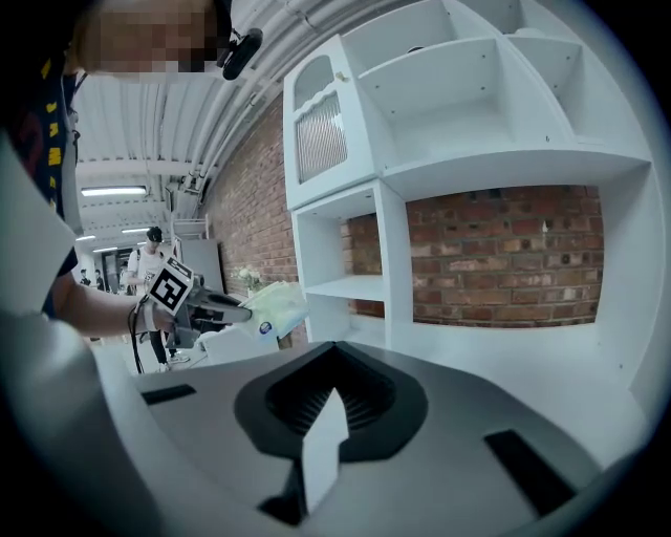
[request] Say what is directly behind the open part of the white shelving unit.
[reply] A brick wall
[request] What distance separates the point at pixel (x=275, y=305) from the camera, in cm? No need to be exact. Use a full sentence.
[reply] Measured from the camera, the point at pixel (x=275, y=305) is 32 centimeters away.
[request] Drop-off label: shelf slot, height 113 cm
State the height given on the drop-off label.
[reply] 113 cm
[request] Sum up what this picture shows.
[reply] A fisheye view from a gripper shows a white shelving unit against a brick wall, with a person holding another gripper device on the left.
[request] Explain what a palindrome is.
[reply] A palindrome is a word or phrase that reads the same forwards and backwards, such as "level".
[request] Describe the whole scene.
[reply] A white shelving unit with mostly empty compartments and a small glass-paned cabinet door stands against a brick wall. On the left, a person holds a gripper device with a black-and-white square marker on it, near a pale green and white item. Other people are in the bright room behind, under a white ceiling with pipes and strip lights.
